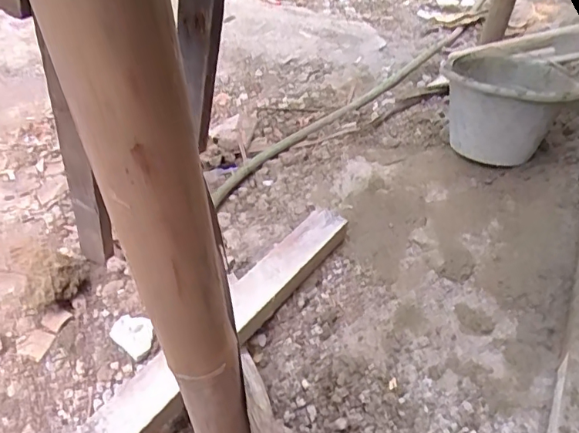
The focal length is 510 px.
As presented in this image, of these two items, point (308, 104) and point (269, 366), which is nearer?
point (269, 366)

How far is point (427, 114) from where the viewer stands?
1.173 metres

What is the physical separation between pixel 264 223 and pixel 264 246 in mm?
108

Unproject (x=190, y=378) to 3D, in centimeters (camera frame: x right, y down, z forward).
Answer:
(-8.0, 13.2, 41.8)

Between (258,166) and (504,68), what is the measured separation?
0.551 metres

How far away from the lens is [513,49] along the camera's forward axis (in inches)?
44.82

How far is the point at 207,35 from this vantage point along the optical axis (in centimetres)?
84.4

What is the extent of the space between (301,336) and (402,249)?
231mm

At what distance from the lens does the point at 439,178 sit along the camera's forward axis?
0.986 metres

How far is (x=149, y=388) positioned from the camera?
0.697 meters

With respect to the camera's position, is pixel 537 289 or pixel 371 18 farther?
pixel 371 18

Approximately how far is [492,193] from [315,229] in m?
0.339

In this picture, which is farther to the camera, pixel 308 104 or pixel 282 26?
pixel 282 26

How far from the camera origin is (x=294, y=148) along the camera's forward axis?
1.145 meters

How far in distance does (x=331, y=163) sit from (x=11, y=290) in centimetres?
66.9

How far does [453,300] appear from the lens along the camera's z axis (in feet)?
2.525

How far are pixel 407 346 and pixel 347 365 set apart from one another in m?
0.092

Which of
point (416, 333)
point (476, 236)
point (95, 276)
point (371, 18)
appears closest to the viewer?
point (416, 333)

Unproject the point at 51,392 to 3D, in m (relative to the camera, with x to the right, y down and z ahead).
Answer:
(-0.388, 0.287, 0.843)

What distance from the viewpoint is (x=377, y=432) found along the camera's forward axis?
695 millimetres

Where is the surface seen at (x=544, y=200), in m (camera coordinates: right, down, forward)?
(0.452, -0.028, 0.896)

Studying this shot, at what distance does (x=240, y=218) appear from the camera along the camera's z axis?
1.020 meters

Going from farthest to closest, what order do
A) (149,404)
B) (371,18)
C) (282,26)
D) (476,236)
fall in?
(371,18) > (282,26) > (476,236) > (149,404)
